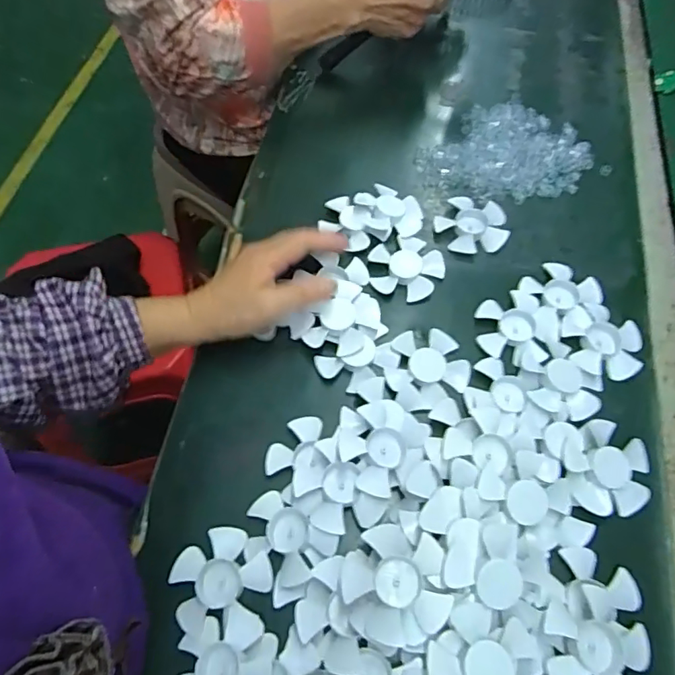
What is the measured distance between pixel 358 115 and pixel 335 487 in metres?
0.460

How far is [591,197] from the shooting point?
0.544m

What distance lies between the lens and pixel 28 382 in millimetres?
371

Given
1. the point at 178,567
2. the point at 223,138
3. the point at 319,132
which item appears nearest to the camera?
the point at 178,567

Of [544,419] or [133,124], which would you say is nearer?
[544,419]

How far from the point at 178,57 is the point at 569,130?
43.3cm

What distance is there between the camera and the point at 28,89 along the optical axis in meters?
1.914

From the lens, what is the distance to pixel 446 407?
42.6 cm

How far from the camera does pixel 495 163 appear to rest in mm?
550

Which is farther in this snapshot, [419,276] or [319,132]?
[319,132]

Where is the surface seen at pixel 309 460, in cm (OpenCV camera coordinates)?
(-2.2, 9.9, 41.3)

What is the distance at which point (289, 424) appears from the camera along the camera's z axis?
1.381 feet

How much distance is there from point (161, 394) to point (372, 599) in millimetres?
553

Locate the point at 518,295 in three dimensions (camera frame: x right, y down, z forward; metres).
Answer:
(0.167, -0.039, 0.475)

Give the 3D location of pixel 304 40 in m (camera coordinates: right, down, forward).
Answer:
(-0.036, -0.324, 0.563)

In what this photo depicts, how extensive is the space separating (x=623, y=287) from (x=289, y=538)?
0.375 m

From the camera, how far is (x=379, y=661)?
1.132 ft

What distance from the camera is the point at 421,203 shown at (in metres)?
0.551

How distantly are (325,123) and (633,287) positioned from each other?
0.393 m

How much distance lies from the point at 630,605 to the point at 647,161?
463 mm

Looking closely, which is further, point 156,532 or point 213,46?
point 213,46

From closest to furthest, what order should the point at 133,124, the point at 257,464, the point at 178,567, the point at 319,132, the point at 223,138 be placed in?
the point at 178,567 → the point at 257,464 → the point at 319,132 → the point at 223,138 → the point at 133,124

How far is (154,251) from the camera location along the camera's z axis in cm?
89.4
